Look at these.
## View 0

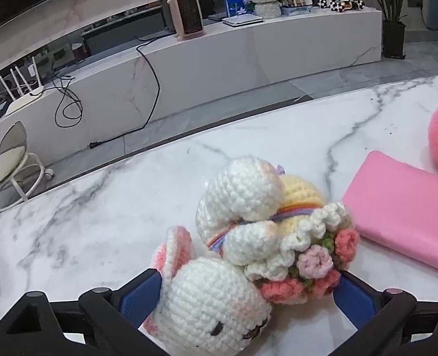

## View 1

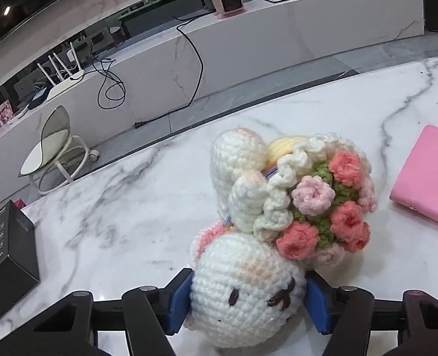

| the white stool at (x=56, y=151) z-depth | 41.1 in. |
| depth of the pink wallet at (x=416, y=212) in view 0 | 6.6 in. |
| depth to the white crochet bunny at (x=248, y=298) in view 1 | 4.5 in. |
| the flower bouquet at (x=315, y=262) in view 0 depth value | 4.6 in. |
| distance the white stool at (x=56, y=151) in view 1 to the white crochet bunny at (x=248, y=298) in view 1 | 44.7 in. |
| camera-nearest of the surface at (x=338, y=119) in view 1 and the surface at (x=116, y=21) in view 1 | The surface at (x=338, y=119) in view 1. |
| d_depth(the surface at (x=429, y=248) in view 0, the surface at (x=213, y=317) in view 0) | 1.3 in. |
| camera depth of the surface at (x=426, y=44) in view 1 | 46.3 in. |
